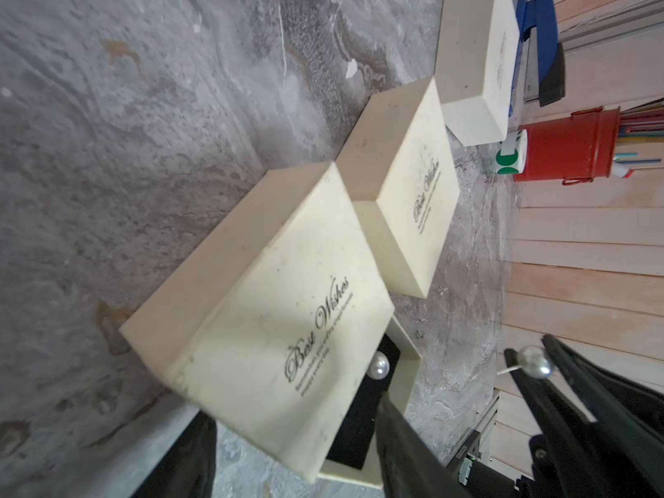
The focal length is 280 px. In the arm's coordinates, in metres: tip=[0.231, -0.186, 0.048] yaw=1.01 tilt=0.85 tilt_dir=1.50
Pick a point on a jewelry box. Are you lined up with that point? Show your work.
Jewelry box: at (271, 281)
Where the gripper would land, going straight down: (296, 412)
Gap right in the picture ≈ -0.014 m
Gap up in the picture ≈ 0.045 m
Picture right, in the arm's axes = (cos(yaw), sin(yaw)) = (cos(1.01), sin(1.01)) = (0.532, 0.847)
Picture up, in the arm's axes = (-sin(yaw), cos(yaw)) = (-0.847, 0.532)
Move = gap right × picture right + gap up × picture up = -0.014 × (0.532, 0.847) + 0.045 × (-0.847, 0.532) = (-0.046, 0.012) m
Target = tip + move = (0.231, -0.186) + (-0.046, 0.012) = (0.185, -0.174) m
Distance to move = √((-0.046)² + 0.012²) = 0.048 m
Lined up (within 0.02 m)? 0.048 ≥ 0.02, so no
